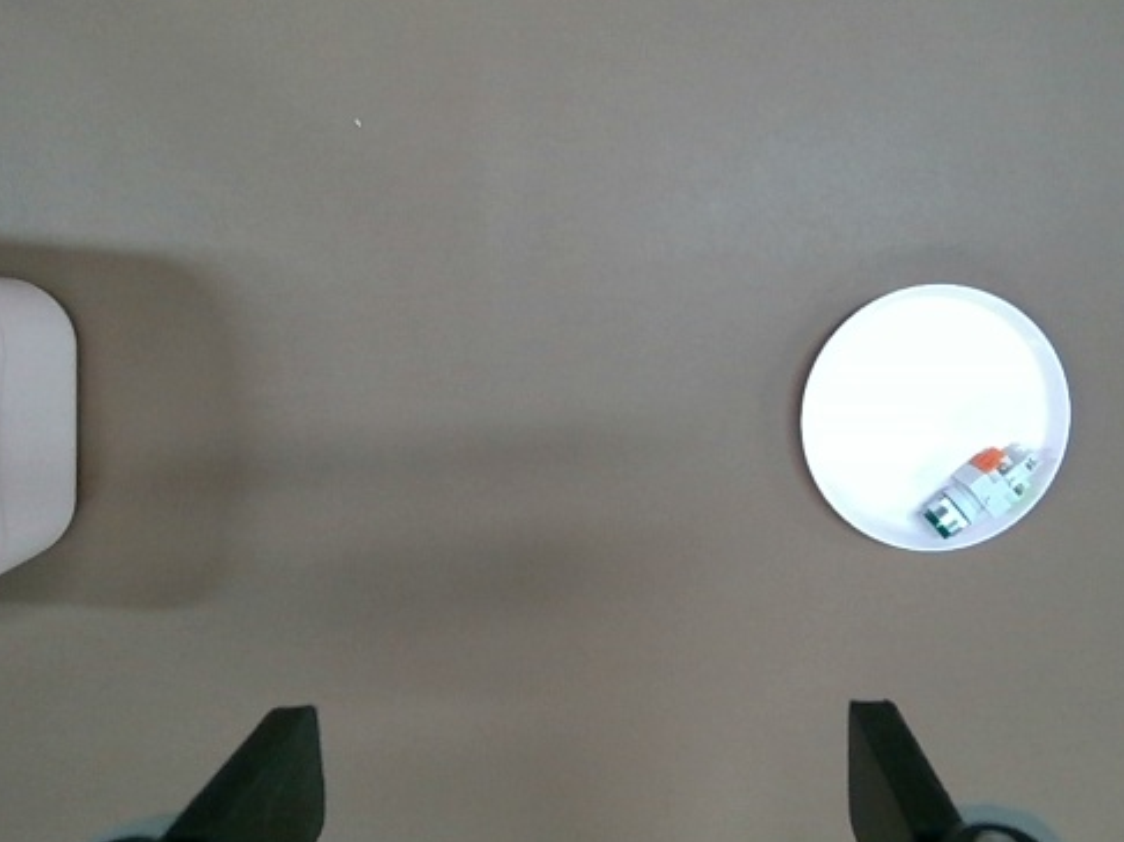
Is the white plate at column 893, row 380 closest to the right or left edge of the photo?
right
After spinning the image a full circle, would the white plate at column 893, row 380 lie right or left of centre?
right
